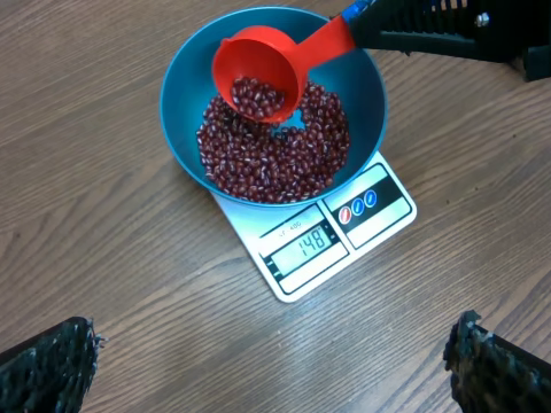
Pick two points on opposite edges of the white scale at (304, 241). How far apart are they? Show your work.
Real size ≈ 15.1 cm
Opposite edges: (249, 252), (386, 164)
Size in pixels = √((386 − 249)² + (252 − 164)²) = 163 px
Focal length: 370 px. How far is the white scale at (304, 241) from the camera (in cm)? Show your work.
Depth = focal length × real size ÷ size in pixels = 370 × 15.1 ÷ 163 = 34.3 cm
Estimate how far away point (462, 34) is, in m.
0.189
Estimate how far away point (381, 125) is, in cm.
27.3
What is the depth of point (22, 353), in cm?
7.1
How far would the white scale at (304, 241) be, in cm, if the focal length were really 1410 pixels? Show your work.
Depth = focal length × real size ÷ size in pixels = 1410 × 15.1 ÷ 163 = 130.6 cm
